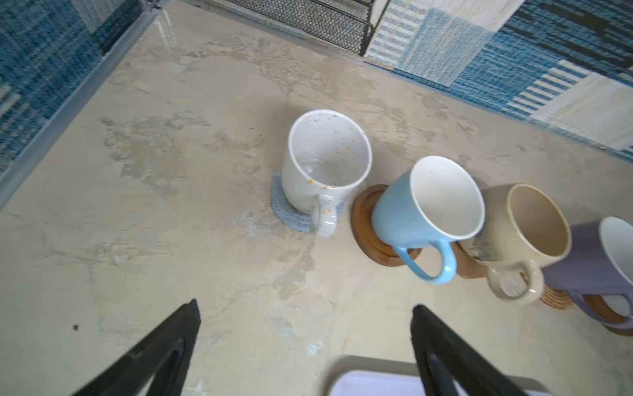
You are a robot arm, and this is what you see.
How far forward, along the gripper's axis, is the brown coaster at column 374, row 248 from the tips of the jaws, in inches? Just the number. 6.6
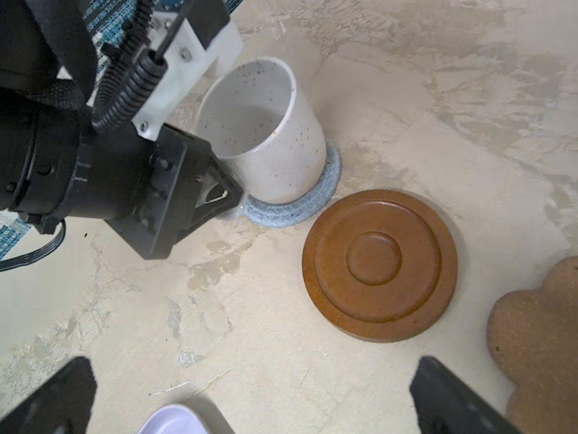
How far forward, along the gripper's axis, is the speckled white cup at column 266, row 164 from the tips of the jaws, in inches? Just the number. 6.6
